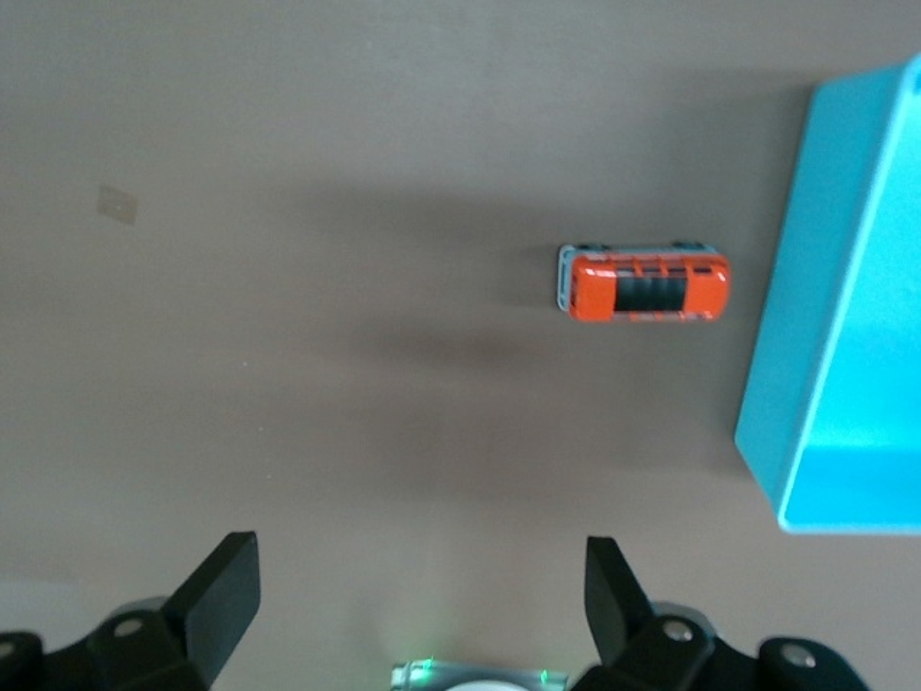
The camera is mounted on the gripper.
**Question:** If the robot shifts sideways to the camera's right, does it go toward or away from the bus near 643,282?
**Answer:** toward

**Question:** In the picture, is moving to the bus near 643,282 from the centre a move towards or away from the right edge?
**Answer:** towards

